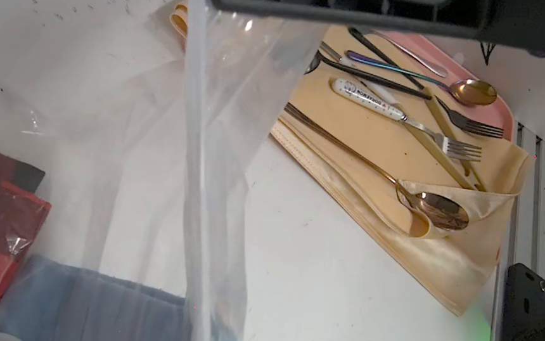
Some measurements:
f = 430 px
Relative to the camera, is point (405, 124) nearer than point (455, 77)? Yep
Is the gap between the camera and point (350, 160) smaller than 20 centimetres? Nope
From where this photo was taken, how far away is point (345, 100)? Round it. 49 centimetres
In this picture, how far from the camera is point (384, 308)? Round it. 38 centimetres
